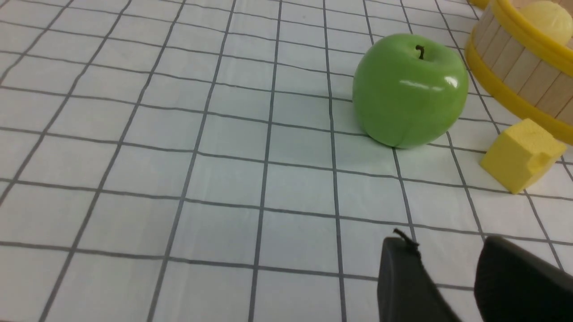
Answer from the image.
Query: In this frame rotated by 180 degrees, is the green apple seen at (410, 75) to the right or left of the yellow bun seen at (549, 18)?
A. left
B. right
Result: B
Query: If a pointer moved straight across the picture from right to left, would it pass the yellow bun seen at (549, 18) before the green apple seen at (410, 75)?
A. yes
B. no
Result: A
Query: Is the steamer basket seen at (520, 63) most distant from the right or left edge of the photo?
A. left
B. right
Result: A
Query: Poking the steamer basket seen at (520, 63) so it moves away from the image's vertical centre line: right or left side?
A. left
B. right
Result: A
